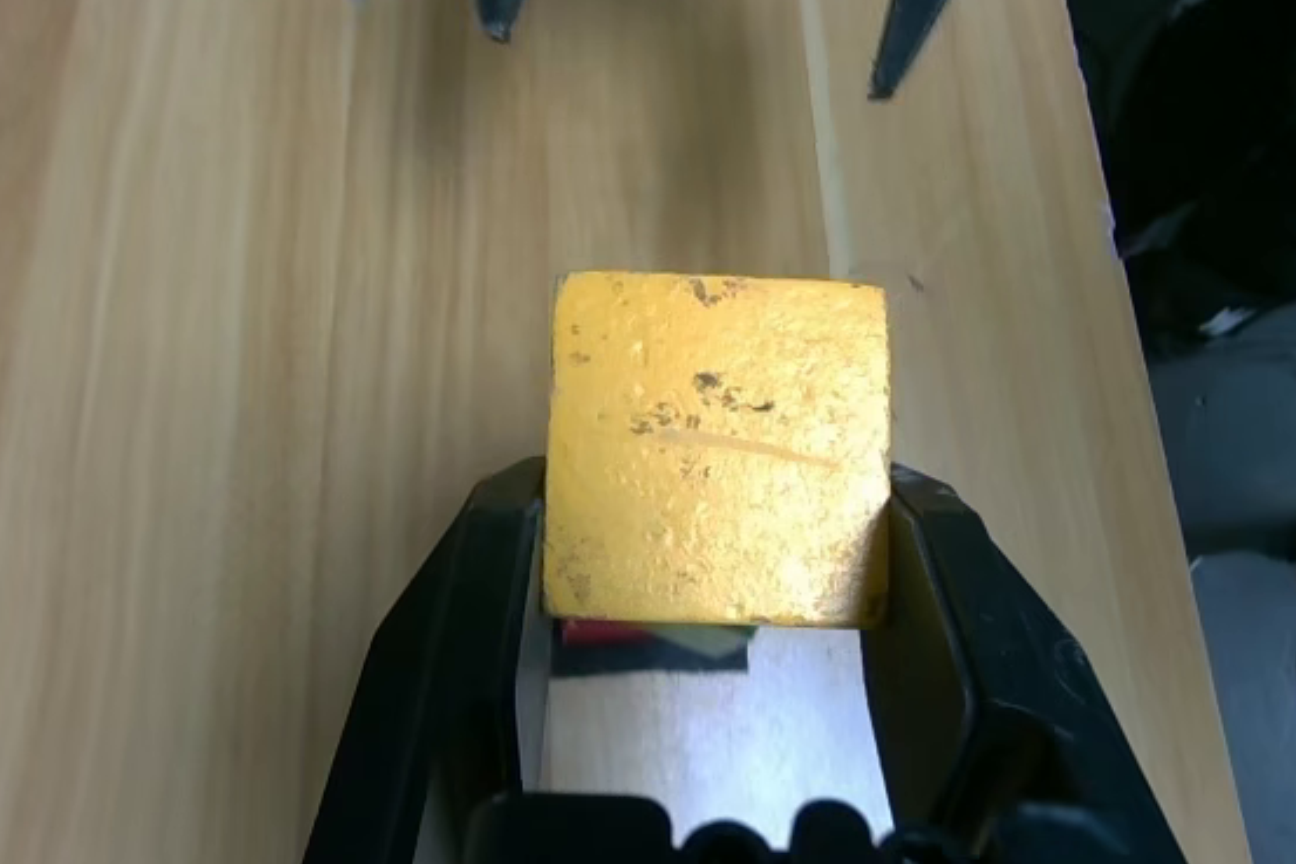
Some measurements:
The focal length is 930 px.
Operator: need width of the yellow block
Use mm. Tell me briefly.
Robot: I'd estimate 41 mm.
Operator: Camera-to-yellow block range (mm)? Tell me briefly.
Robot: Approximately 111 mm.
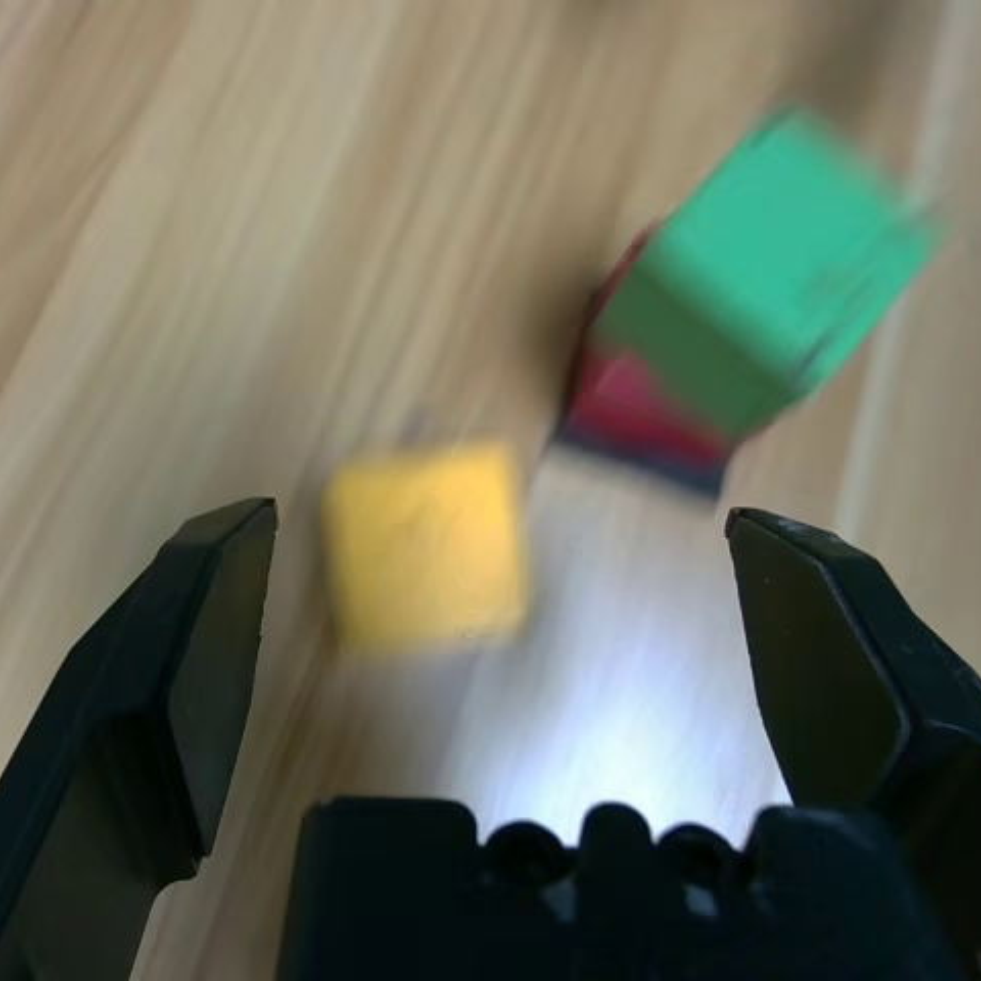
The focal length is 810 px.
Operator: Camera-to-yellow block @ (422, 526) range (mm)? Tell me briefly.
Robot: Approximately 167 mm.
